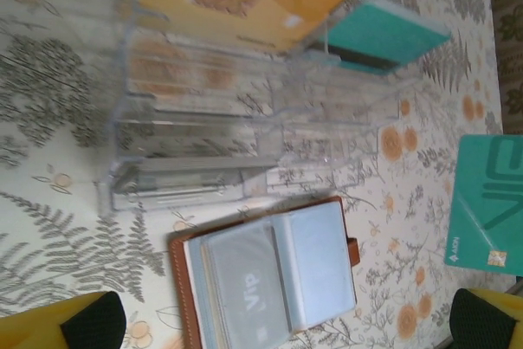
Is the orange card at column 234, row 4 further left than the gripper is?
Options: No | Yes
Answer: Yes
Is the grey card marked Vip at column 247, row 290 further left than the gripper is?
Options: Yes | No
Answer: Yes
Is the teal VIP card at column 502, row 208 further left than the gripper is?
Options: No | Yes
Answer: No
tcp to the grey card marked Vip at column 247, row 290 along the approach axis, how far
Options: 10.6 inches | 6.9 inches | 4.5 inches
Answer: 4.5 inches
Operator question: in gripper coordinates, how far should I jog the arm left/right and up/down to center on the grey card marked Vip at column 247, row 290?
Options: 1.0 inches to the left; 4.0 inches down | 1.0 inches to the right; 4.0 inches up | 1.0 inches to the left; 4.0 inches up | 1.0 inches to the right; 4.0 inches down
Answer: 1.0 inches to the left; 4.0 inches down
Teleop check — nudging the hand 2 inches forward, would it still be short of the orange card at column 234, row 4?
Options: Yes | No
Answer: Yes
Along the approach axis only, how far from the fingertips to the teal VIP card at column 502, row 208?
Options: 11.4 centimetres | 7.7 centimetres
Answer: 7.7 centimetres
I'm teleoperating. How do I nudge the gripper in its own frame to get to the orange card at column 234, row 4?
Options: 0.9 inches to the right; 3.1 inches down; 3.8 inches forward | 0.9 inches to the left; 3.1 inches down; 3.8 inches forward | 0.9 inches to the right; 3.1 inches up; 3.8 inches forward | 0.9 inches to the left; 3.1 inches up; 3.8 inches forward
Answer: 0.9 inches to the left; 3.1 inches up; 3.8 inches forward
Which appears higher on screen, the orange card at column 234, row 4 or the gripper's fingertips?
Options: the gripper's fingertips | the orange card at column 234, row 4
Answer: the orange card at column 234, row 4
